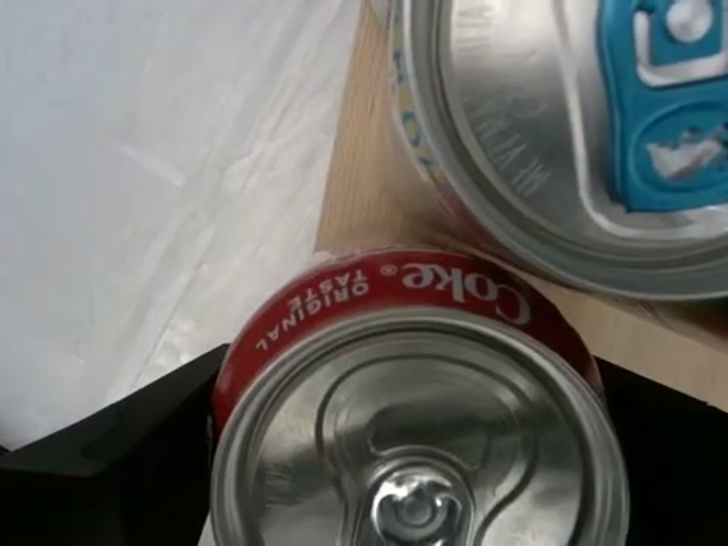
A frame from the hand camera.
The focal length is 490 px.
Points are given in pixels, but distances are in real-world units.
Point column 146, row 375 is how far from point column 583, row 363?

33.5 cm.

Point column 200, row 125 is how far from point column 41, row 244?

14.1 cm.

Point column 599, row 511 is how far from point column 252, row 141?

29.7 cm.

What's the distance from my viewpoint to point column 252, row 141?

31.9 cm.

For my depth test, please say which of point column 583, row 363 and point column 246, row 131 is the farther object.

Point column 246, row 131.

